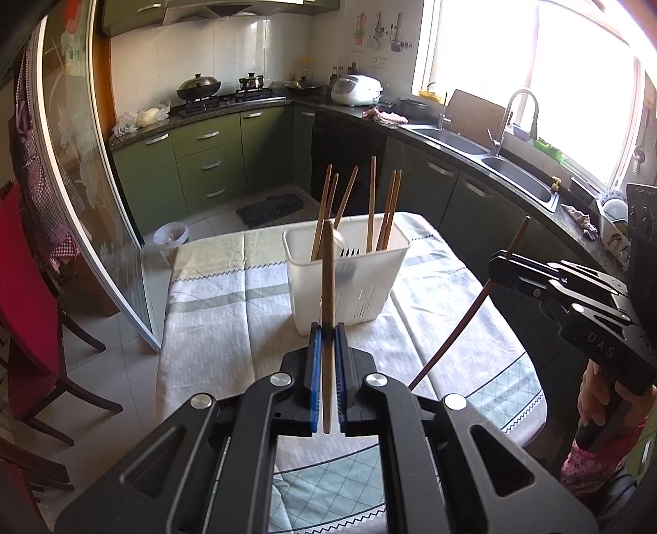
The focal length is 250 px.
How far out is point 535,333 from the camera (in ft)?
2.471

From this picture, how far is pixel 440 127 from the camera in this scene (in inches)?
46.42

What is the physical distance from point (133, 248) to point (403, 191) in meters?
1.598

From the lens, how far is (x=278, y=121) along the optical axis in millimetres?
1547

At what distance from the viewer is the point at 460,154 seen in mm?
859

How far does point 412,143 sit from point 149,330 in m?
1.473

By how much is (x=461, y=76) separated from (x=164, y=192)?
6.862ft

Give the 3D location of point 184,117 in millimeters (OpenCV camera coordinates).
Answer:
(-896, -962, 1201)

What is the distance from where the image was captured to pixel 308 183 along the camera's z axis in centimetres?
181.3

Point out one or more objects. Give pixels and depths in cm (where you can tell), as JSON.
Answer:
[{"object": "worktop", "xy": [229, 312], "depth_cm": 38.7}, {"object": "pale wooden chopstick", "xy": [327, 288]}]

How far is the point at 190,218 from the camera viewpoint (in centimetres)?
164.6

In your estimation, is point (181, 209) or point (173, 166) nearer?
point (173, 166)

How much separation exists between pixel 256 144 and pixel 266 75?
0.794m

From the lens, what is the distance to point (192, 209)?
1610mm

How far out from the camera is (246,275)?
17.55 inches

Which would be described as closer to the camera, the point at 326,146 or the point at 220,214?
the point at 326,146

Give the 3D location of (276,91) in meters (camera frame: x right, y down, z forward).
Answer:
(-0.419, -1.491, 1.715)

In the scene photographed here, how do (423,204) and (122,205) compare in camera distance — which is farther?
(122,205)
